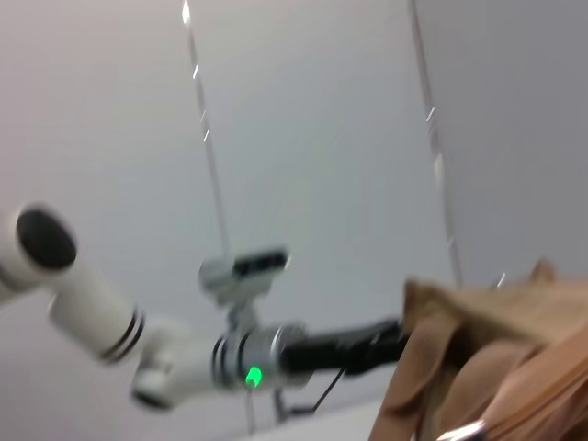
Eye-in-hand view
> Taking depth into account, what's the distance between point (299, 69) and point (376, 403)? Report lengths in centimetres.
They're about 60.9cm apart.
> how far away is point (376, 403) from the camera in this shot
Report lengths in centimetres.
Estimated at 99.4cm.
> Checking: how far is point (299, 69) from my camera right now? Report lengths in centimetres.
Estimated at 98.4cm.
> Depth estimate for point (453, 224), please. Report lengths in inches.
Approximately 39.6in.
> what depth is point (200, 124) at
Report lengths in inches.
Somewhere near 36.7in.
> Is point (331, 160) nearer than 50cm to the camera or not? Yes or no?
No
